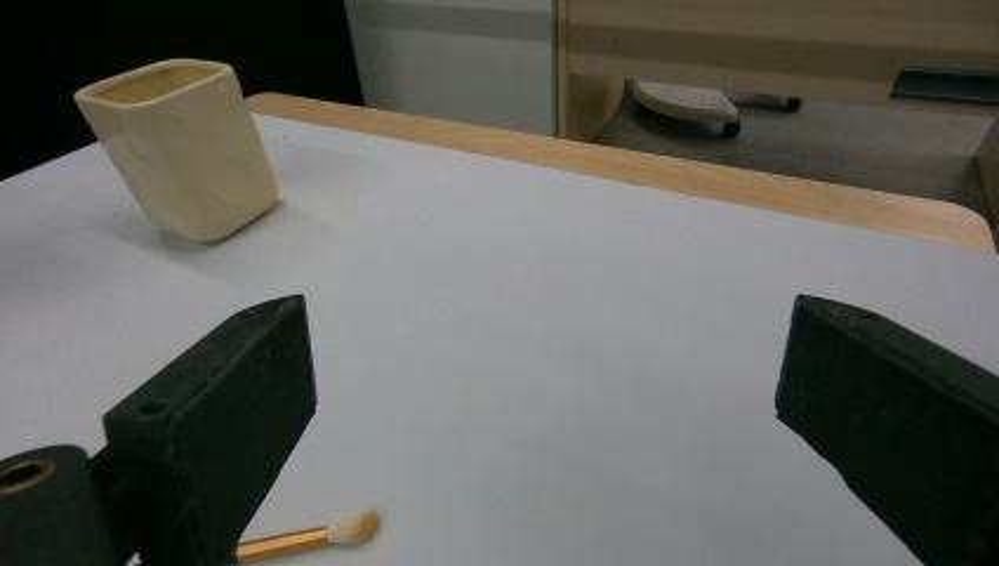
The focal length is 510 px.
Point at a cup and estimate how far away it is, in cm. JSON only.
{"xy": [168, 116], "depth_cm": 31.8}
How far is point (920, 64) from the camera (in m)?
1.060
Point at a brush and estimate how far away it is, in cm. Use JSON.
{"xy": [347, 534], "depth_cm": 20.4}
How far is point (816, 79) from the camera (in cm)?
116.6
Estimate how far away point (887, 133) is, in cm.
165.9
